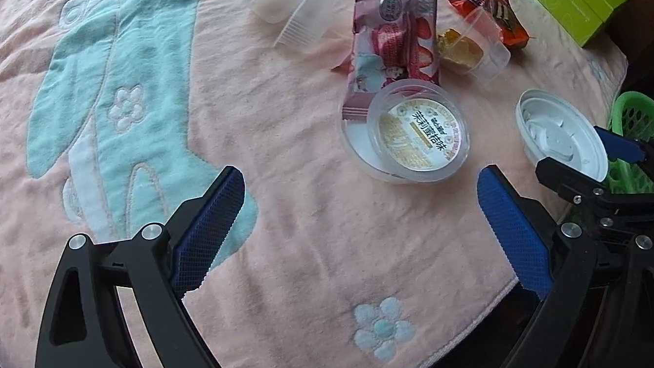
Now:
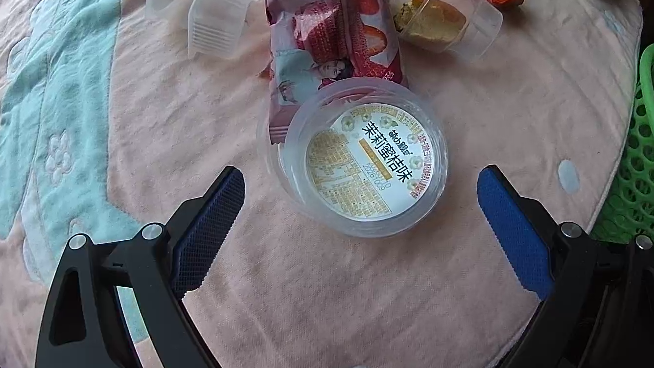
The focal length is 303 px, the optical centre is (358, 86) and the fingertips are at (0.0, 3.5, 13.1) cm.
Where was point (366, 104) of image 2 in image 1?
[418, 99]
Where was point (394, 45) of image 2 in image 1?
[437, 63]
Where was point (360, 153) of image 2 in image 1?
[410, 130]
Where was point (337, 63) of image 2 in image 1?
[398, 68]
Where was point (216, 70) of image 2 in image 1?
[295, 59]
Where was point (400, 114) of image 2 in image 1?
[439, 108]
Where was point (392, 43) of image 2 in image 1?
[436, 61]
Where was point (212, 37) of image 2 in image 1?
[302, 34]
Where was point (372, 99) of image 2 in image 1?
[422, 95]
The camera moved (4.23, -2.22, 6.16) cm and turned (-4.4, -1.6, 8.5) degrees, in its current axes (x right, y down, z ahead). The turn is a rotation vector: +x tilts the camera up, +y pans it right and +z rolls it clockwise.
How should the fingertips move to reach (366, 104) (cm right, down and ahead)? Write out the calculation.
Match in image 1: (418, 99)
Lens distortion: small
Corrected for the turn = (418, 99) rotated by (4.4, 1.6, -8.5) degrees = (426, 66)
Shift in x = 426 − 366 = 60 px
Pixels from centre = 426 − 358 = 68 px
Depth = (focal length × move right − pixels from centre × move ahead) ÷ shift = (303 × 4.23 − 68 × 6.16) ÷ 60 = (1281.69 − 418.88) ÷ 60 = 862.81 ÷ 60 = 14.4 cm
Right of the camera = (x − centre x) × depth ÷ focal length = (366 − 358) × 14.4 ÷ 303 = 0.4 cm
Down from the camera = (y − centre y) × depth ÷ focal length = (104 − 86) × 14.4 ÷ 303 = 0.9 cm
From the fingertips = (right, down, depth) − fingertips = (0.4, 0.9, 14.4) − (0.0, 3.5, 13.1) = (0.4, -2.6, 1.3) cm
Between the fingers? no
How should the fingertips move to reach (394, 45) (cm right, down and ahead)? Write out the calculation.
Match in image 1: (437, 63)
Lens distortion: small
Corrected for the turn = (437, 63) rotated by (4.4, 1.6, -8.5) degrees = (441, 27)
Shift in x = 441 − 394 = 47 px
Pixels from centre = 441 − 358 = 83 px
Depth = (focal length × move right − pixels from centre × move ahead) ÷ shift = (303 × 4.23 − 83 × 6.16) ÷ 47 = (1281.69 − 511.28) ÷ 47 = 770.41 ÷ 47 = 16.4 cm
Right of the camera = (x − centre x) × depth ÷ focal length = (394 − 358) × 16.4 ÷ 303 = 1.9 cm
Down from the camera = (y − centre y) × depth ÷ focal length = (45 − 86) × 16.4 ÷ 303 = -2.2 cm
From the fingertips = (right, down, depth) − fingertips = (1.9, -2.2, 16.4) − (0.0, 3.5, 13.1) = (1.9, -5.7, 3.3) cm
Between the fingers? no
